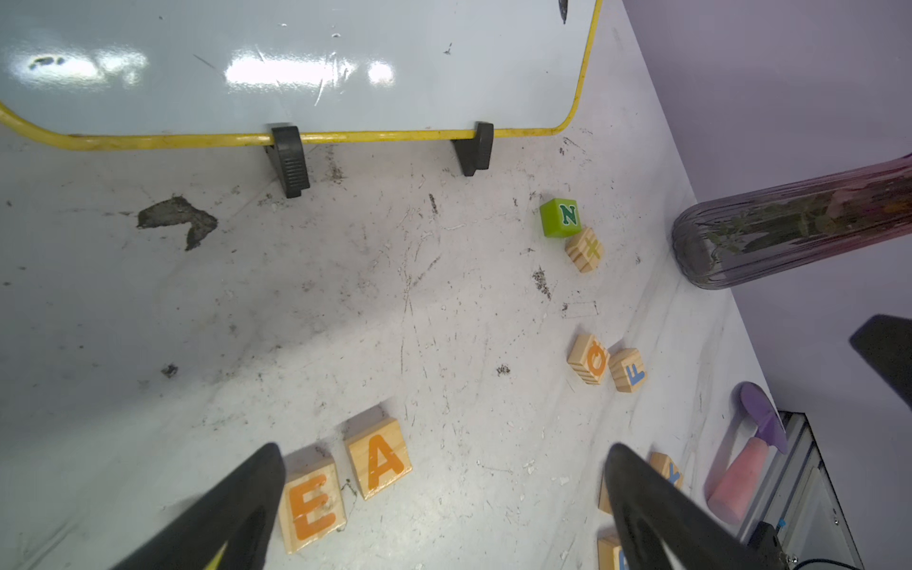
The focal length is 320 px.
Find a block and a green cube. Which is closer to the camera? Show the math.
Block: pixel (378, 452), depth ≈ 18.1 cm
Green cube: pixel (562, 224), depth ≈ 28.6 cm
Compare the depths: 18.1 < 28.6
Closer: block
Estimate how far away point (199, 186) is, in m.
0.18
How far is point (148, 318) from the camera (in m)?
0.16
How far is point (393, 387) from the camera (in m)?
0.21
